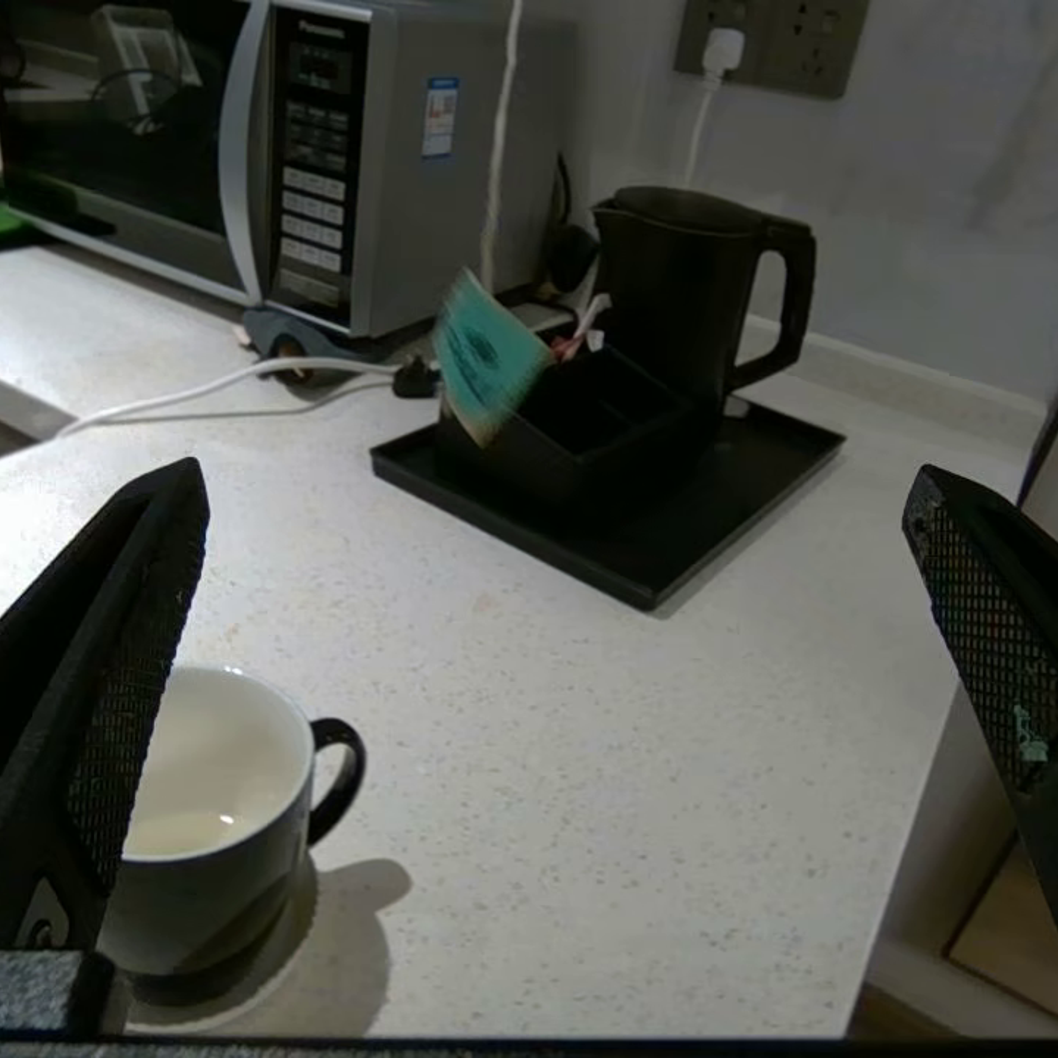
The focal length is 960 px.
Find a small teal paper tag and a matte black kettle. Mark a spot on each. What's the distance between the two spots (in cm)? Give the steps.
Small teal paper tag: pixel (501, 376), depth ≈ 60.2 cm
Matte black kettle: pixel (685, 240), depth ≈ 71.4 cm
Difference in the image plane ≈ 18.4 cm
Depth difference = 71.4 - 60.2 = 11.2 cm
Distance = sqrt(difference in the image plane^2 + depth difference^2) = sqrt(18.4^2 + 11.2^2) = 21.5 cm
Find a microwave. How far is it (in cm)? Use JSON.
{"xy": [247, 137], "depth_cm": 78.9}
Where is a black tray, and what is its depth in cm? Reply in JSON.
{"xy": [638, 556], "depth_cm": 63.8}
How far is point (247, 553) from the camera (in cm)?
59.5
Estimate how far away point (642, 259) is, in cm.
73.4
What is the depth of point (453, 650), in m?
0.545
